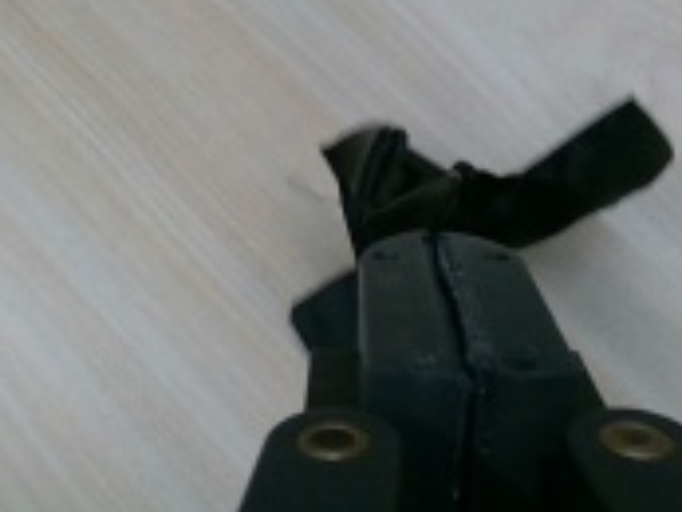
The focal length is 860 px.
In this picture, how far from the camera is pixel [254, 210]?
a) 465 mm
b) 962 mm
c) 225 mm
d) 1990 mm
c
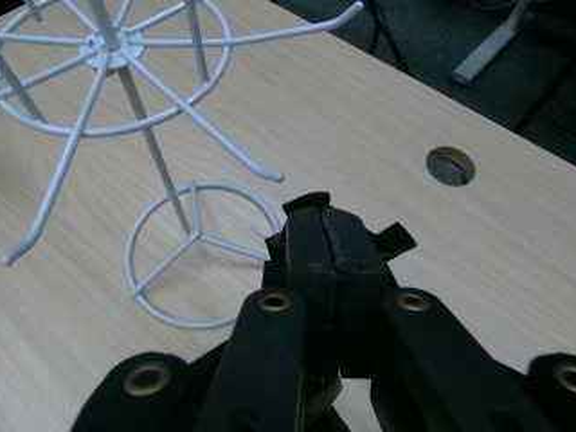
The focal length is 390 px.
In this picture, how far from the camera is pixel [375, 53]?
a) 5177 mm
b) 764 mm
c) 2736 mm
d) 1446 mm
d
